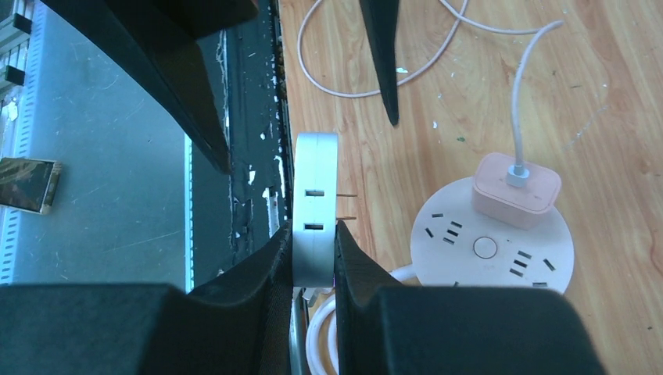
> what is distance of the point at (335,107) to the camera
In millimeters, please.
Roughly 328 mm from the viewpoint.
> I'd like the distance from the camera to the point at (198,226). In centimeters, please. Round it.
The depth is 36 cm.
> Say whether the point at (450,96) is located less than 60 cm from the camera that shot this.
yes
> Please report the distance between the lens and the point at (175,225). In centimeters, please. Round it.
The camera is 38 cm from the point at (175,225).
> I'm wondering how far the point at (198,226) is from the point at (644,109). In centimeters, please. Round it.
approx 39 cm
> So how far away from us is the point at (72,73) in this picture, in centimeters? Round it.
The camera is 53 cm from the point at (72,73).
